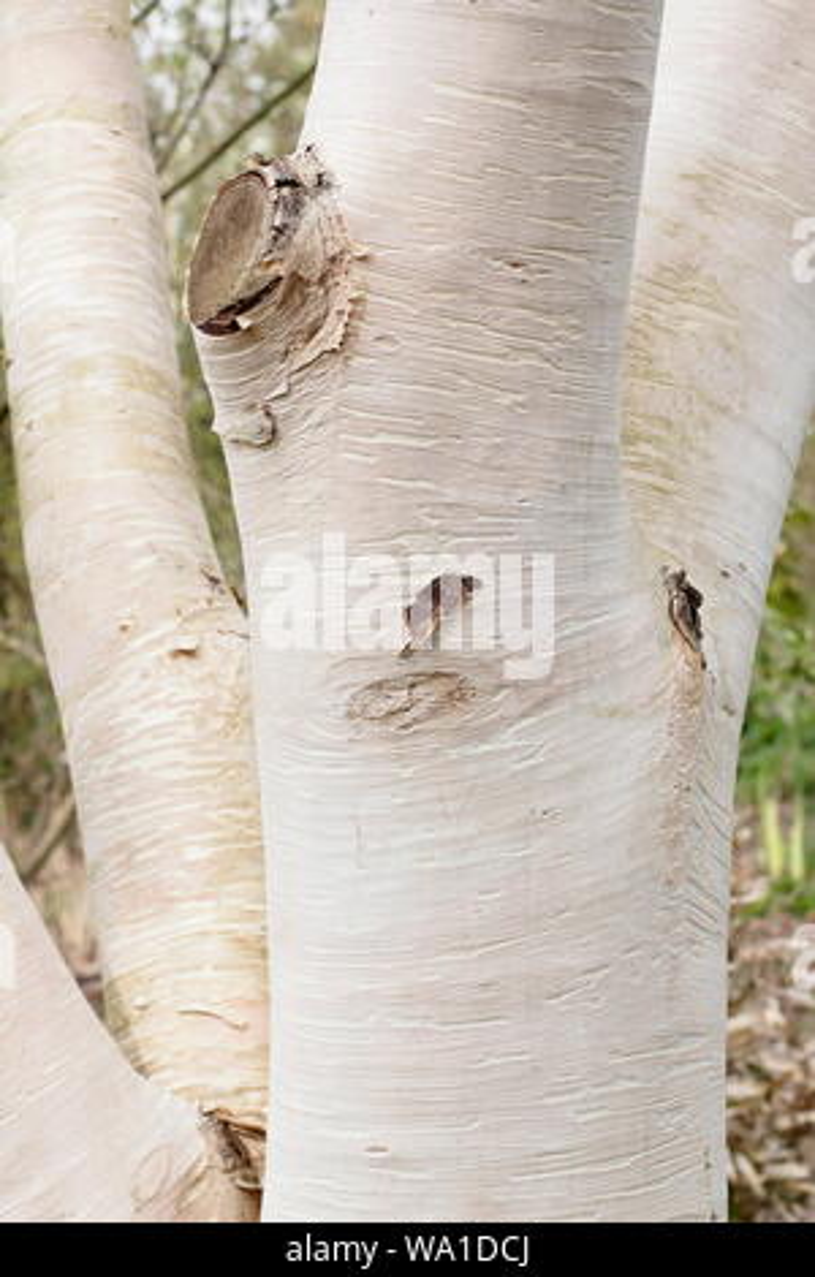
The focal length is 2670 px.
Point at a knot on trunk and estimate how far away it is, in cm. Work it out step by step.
Location: (270, 289)
Edge pixels: (240, 441), (294, 153)
Size in pixels = √((294 - 240)² + (441 - 153)²) = 293 px
Physical size ≈ 13.0 cm
Distance from the camera = focal length · physical size / size in pixels = 2670 · 13.0 / 293 = 118.5 cm
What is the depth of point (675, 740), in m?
1.252
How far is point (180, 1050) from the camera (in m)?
1.481
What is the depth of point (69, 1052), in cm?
133.0
